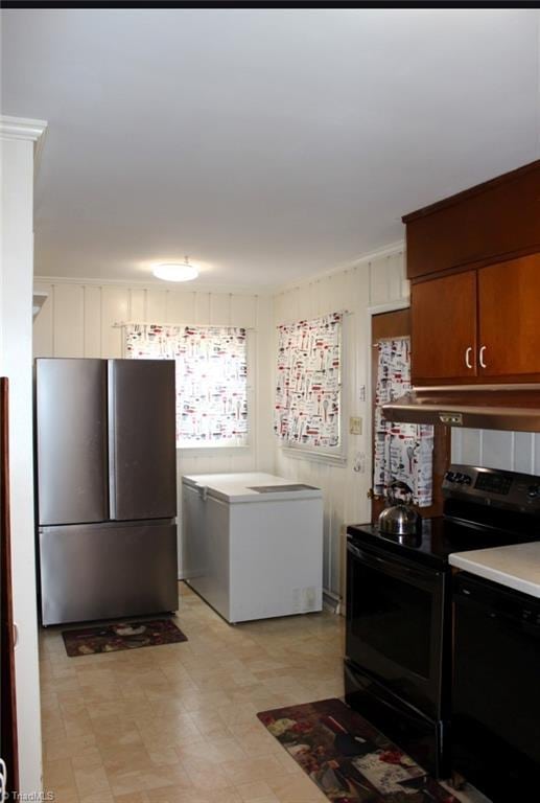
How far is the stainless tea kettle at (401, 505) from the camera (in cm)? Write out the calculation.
Opposite edges: (398, 480), (398, 537)
Physical span ≈ 25.1 cm
Span in the image = 537 - 480 = 57 px
Focal length ≈ 670 px
Distance from the camera = focal length · physical span / span in the image = 670 · 25.1 / 57 = 295.0 cm
